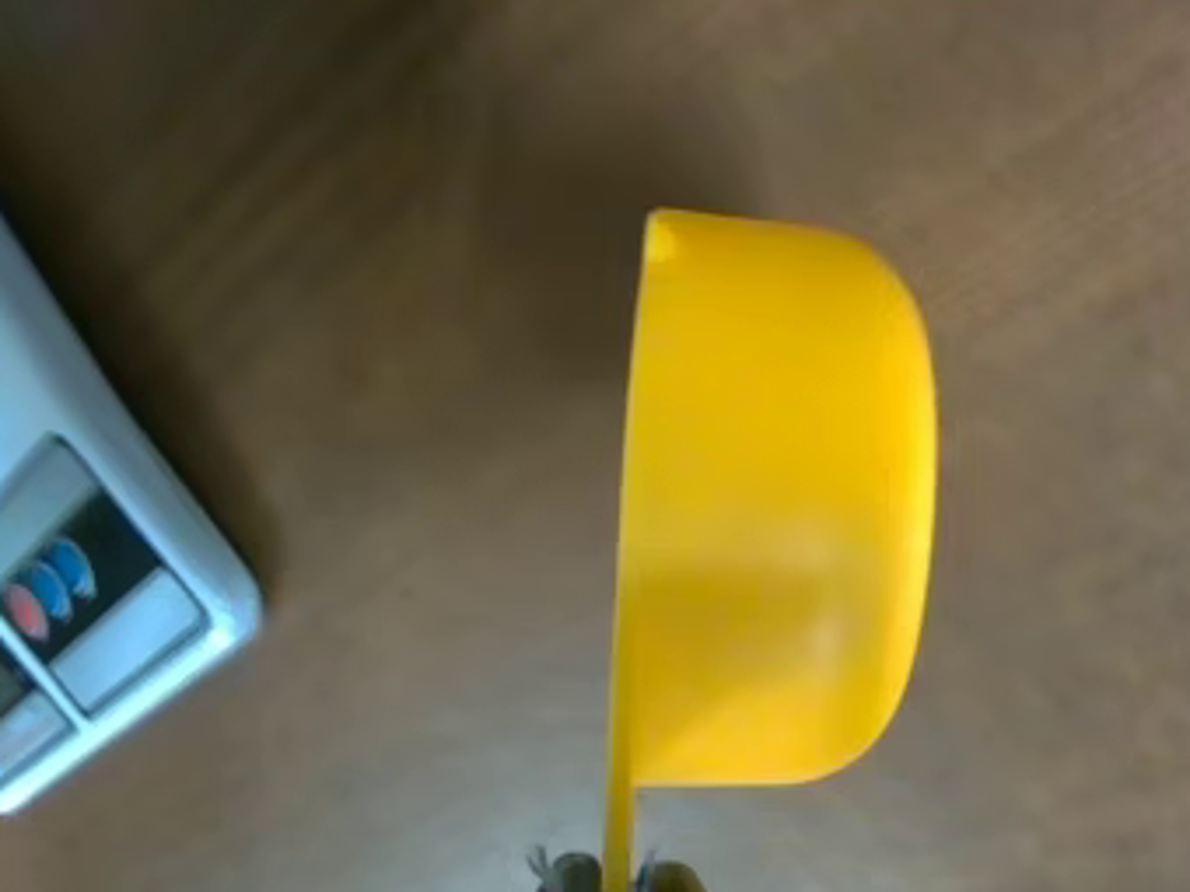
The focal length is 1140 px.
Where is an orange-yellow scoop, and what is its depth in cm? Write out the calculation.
Location: (775, 529)
Opposite edges: (622, 553), (926, 569)
Size in pixels = √((926 - 622)² + (569 - 553)²) = 304 px
True size ≈ 2.9 cm
Depth = focal length × true size / size in pixels = 1140 × 2.9 / 304 = 10.9 cm
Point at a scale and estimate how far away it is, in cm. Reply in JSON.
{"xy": [12, 568], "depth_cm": 28.2}
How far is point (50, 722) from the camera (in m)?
0.305
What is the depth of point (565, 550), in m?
0.229
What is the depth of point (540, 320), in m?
0.214
